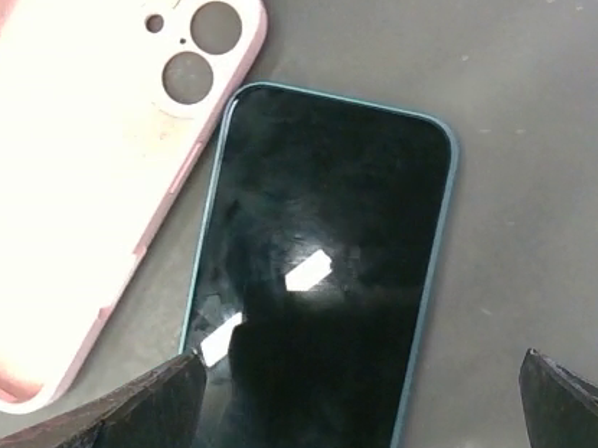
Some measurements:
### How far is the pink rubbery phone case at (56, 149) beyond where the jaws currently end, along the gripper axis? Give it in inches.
2.6 in.

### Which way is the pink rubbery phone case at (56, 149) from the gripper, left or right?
Left.

